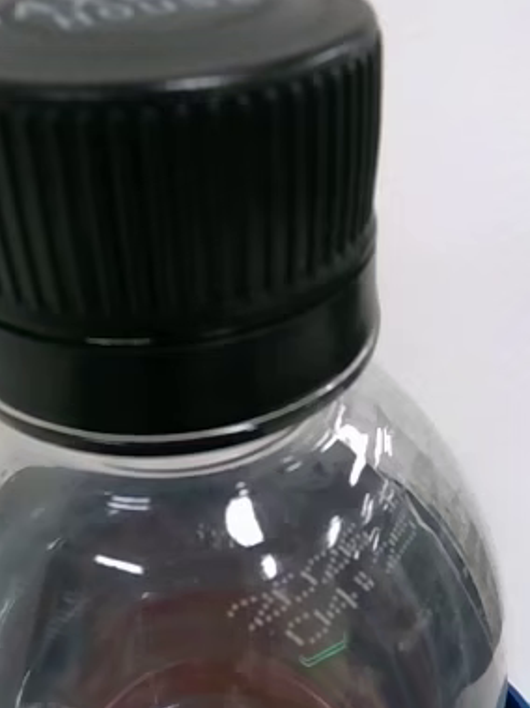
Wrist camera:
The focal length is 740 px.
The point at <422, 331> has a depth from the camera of 12.6 inches.
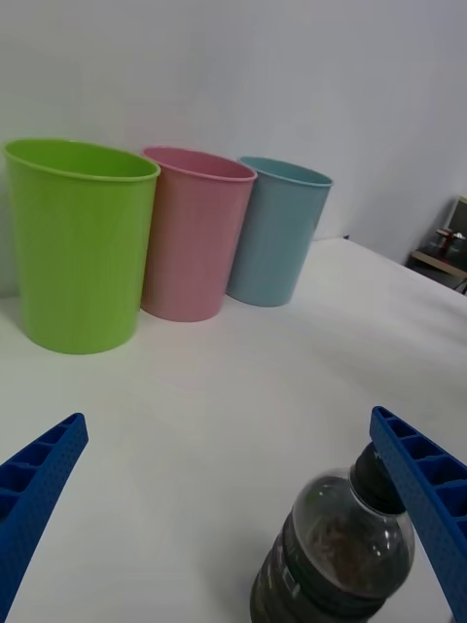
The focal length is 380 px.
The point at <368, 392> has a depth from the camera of 21.0 inches.
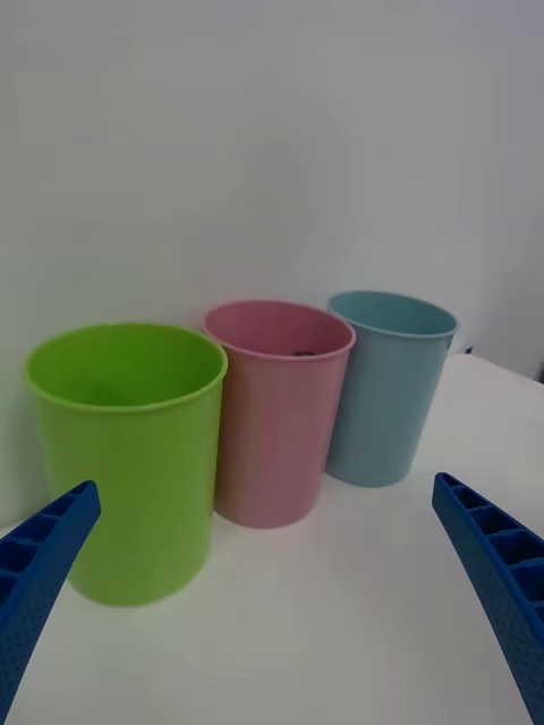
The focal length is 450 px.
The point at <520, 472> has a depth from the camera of 25.7 inches.
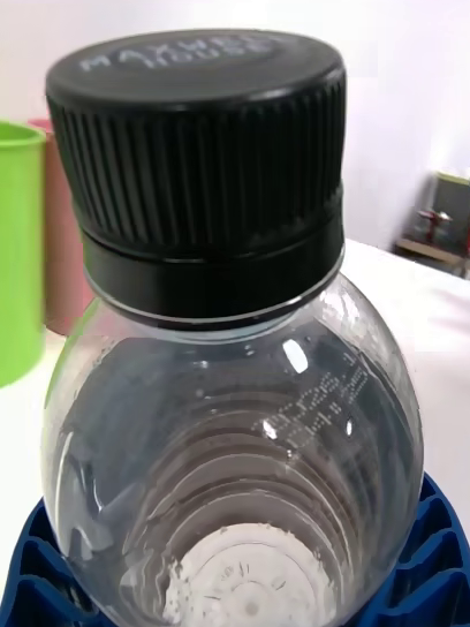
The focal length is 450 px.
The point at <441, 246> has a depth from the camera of 64.2 inches.
